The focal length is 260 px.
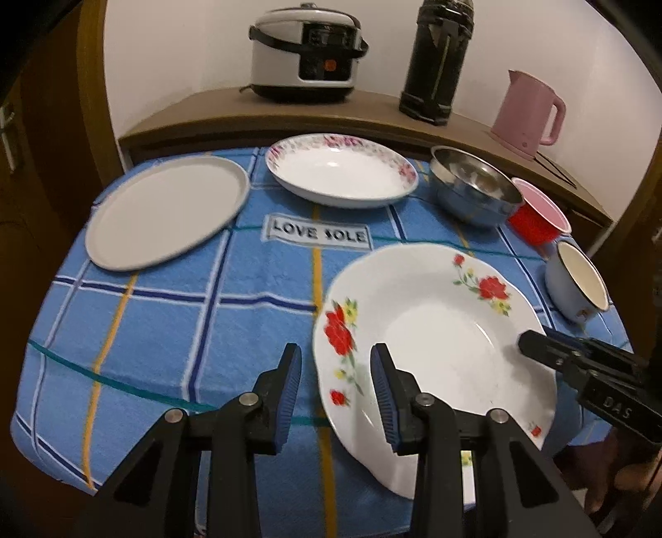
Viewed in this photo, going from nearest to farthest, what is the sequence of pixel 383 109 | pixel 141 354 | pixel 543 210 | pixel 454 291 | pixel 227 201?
pixel 141 354
pixel 454 291
pixel 227 201
pixel 543 210
pixel 383 109

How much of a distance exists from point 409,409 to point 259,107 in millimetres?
463

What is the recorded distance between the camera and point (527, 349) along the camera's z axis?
136 mm

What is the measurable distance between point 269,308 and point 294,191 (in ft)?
0.381

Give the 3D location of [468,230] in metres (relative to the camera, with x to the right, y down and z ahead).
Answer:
(0.157, -0.063, 0.261)

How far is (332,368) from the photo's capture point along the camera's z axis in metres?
0.121

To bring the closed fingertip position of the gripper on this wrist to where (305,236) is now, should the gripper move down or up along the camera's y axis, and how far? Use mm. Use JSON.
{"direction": "up", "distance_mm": 76}

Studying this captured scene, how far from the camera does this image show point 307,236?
21.6cm

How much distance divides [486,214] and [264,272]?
223 millimetres

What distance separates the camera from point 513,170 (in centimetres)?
38.6

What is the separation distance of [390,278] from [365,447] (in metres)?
0.109

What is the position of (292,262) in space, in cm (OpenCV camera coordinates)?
(-3.2, -1.8, 19.5)

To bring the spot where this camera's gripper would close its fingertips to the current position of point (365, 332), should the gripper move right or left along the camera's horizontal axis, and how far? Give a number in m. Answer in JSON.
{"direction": "right", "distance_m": 0.020}

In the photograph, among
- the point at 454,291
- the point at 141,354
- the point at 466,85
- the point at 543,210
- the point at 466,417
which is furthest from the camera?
the point at 466,85

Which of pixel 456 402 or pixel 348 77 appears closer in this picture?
pixel 456 402

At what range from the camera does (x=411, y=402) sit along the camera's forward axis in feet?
0.246

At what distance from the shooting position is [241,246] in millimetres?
199

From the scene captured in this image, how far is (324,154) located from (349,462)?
0.332 meters

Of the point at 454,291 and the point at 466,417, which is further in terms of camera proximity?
the point at 454,291

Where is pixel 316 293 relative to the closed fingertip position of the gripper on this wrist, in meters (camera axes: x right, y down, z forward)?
(-0.012, -0.029, 0.049)

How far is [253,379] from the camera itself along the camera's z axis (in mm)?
133

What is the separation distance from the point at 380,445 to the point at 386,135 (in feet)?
1.340

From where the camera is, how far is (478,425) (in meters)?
0.066

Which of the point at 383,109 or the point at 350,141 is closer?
the point at 350,141

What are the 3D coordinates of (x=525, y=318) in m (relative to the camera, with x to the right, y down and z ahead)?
(0.151, 0.027, 0.157)

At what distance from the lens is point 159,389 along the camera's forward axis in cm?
11.7

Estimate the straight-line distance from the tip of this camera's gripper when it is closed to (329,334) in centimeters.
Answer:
0.9
